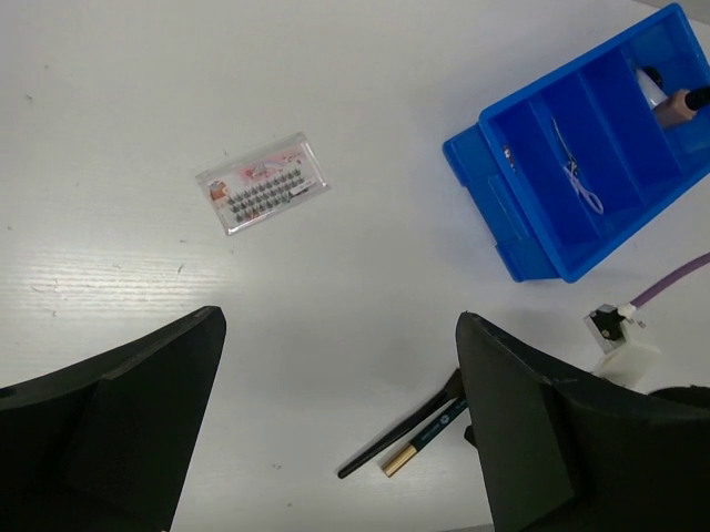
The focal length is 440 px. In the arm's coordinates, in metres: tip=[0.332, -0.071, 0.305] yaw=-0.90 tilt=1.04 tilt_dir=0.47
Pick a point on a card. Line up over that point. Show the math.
Card: pixel (264, 184)
Spot straight below the gripper: (252, 321)
Offset right in the image ≈ 0.006 m
Offset up in the image ≈ 0.137 m
Image right, in the arm's axes = (cos(yaw), sin(yaw)) = (cos(-0.90), sin(-0.90)) = (0.622, -0.783)
Image up, in the arm's axes = (-sin(yaw), cos(yaw)) = (0.783, 0.622)
Move = offset right × image right + offset up × image up = 0.006 × (0.622, -0.783) + 0.137 × (0.783, 0.622) = (0.111, 0.081) m
Goal = tip + move = (0.332, -0.071) + (0.111, 0.081) = (0.443, 0.010) m
Length of the move = √(0.111² + 0.081²) = 0.137 m
Already lined up (within 0.02 m)? 0.137 ≥ 0.02, so no
